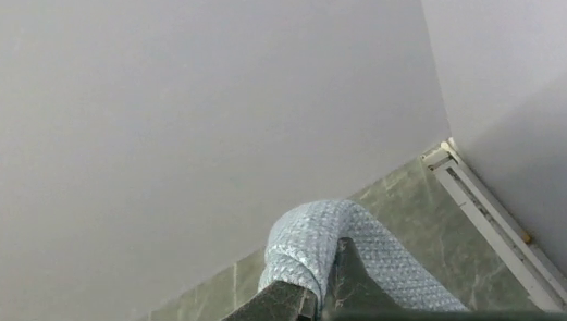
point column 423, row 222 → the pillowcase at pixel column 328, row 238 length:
53.9 cm.
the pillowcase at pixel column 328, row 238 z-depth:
13.6 cm.
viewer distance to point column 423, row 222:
63.9 cm.
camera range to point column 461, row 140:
66.2 cm.
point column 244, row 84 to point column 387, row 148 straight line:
24.9 cm.
